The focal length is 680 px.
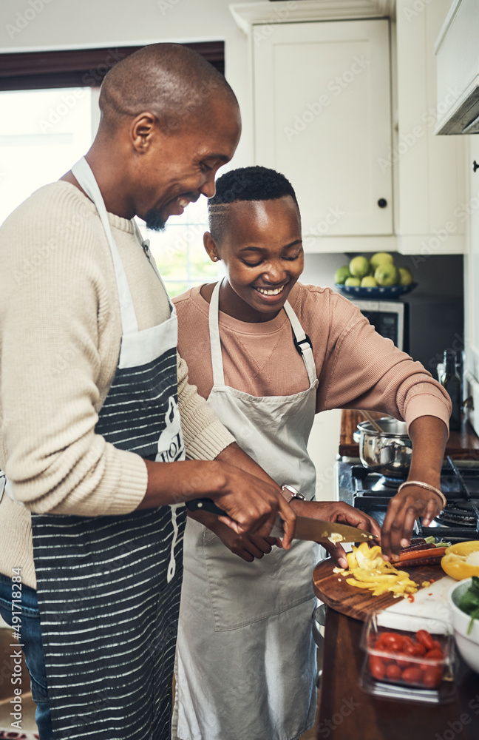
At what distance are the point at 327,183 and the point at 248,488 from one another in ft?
6.52

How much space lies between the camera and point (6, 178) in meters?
3.25

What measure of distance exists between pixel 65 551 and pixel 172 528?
20cm

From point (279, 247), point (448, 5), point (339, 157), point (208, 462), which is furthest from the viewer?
point (339, 157)

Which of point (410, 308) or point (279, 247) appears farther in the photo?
point (410, 308)

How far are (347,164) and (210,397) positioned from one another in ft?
5.49

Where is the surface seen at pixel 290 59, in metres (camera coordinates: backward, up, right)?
(-2.65, 1.21, 0.20)

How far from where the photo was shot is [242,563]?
1306 millimetres

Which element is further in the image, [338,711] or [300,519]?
[300,519]

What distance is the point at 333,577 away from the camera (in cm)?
106

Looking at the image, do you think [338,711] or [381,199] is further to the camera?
[381,199]

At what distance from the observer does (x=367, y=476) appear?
1.65 m

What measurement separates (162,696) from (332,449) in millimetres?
1943

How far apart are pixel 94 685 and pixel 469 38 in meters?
1.10

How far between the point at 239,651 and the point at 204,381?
516 millimetres

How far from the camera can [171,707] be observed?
115cm

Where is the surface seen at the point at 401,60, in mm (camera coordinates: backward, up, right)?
(-2318, 1053, 550)

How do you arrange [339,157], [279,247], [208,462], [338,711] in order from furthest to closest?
[339,157]
[279,247]
[208,462]
[338,711]

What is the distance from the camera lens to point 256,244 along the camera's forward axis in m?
1.27

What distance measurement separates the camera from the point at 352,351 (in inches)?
54.2

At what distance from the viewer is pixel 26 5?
9.96ft

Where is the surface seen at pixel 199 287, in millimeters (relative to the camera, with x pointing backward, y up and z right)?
(-1471, 178, -85)

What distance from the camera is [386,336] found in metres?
2.68
